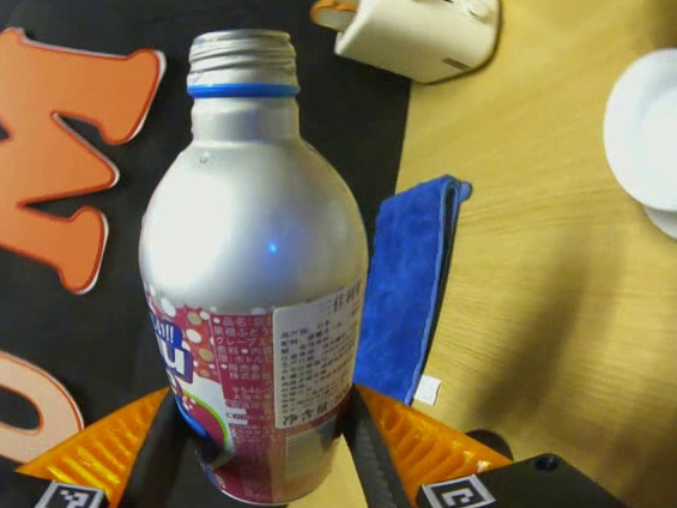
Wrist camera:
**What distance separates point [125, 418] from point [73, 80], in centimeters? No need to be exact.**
37 cm.

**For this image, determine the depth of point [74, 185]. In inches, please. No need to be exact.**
11 in.

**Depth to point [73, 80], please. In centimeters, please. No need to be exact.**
28 cm.

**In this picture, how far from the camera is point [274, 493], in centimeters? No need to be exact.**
12 cm.

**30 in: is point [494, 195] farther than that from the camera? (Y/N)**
N.

